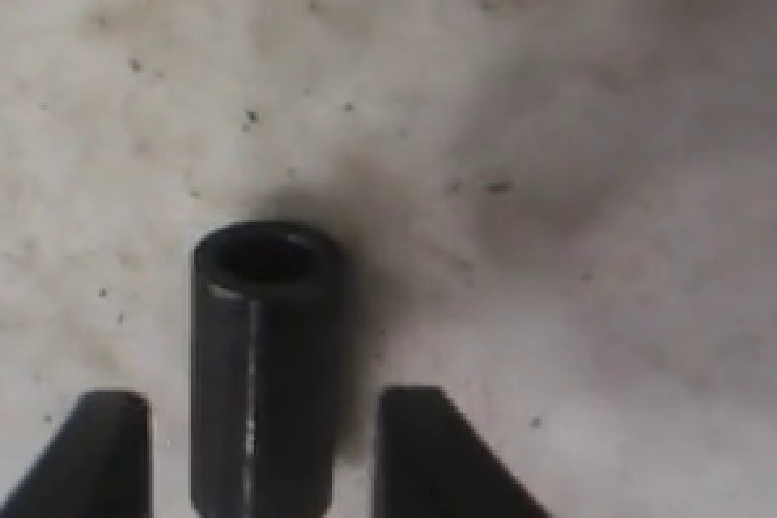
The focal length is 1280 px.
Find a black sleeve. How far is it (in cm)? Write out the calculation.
Position in the image: (265, 378)
Edges: (192, 380), (344, 380)
Size in the image = 344 - 192 = 152 px
Actual size ≈ 1.8 cm
Depth = focal length · actual size / size in the image = 1280 · 1.8 / 152 = 15.2 cm
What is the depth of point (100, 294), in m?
0.170
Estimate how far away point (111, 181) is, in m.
0.162
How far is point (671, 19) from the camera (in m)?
0.123
